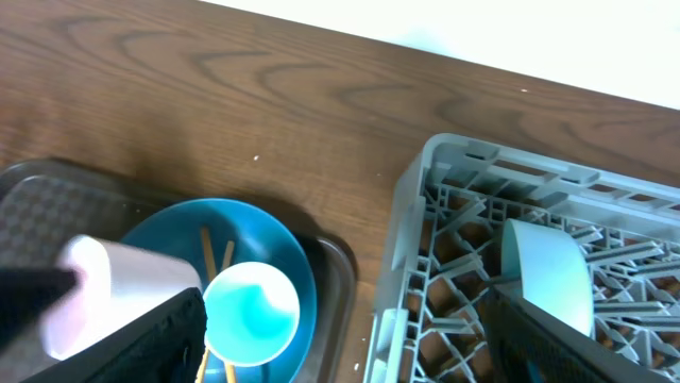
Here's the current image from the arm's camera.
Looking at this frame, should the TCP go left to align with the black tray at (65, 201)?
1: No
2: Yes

2

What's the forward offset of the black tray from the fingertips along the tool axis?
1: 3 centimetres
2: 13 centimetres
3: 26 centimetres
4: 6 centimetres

3

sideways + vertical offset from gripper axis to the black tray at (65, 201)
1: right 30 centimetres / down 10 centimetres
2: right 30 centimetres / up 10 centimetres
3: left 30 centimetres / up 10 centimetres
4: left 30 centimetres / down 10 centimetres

4

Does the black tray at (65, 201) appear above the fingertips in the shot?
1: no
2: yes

2

